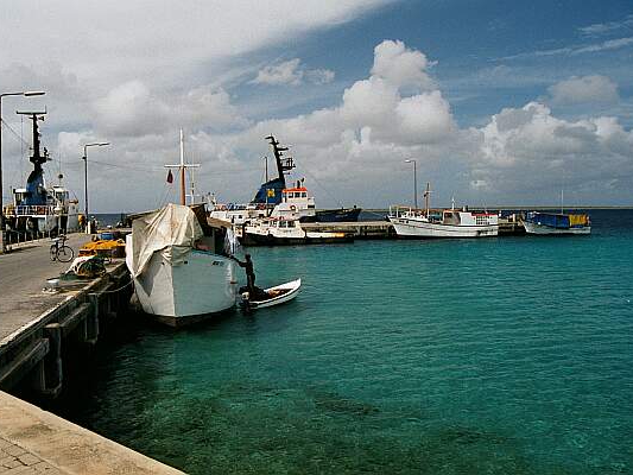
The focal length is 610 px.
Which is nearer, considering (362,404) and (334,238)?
(362,404)

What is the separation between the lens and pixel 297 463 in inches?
410

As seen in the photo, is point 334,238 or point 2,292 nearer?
point 2,292

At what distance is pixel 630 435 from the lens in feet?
39.8

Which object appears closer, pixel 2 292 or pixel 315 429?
pixel 315 429

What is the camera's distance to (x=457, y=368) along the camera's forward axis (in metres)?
16.7

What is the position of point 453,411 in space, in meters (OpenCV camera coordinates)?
(2.92, 3.73, 13.20)

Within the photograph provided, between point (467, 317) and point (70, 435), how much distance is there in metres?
19.9

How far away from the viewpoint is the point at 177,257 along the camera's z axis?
20.2m

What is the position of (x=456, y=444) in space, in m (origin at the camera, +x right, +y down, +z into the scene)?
(2.59, 3.83, 11.39)

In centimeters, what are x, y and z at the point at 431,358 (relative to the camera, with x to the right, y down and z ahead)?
(336, 352, 1796)

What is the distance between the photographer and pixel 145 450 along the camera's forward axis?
36.0 ft

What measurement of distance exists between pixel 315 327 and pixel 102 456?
1636 centimetres

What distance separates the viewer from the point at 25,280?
20439mm

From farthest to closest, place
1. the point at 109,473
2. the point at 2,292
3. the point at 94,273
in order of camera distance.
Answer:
1. the point at 94,273
2. the point at 2,292
3. the point at 109,473

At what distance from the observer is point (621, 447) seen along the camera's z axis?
37.8 feet

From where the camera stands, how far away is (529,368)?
16.8 metres

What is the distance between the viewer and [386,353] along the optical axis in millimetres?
18478

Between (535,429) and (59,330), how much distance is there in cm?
1013

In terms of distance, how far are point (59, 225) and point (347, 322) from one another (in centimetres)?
3959

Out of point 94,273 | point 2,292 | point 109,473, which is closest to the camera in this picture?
point 109,473

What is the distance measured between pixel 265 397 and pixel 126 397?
3.26 m

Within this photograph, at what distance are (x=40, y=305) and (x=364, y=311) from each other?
555 inches
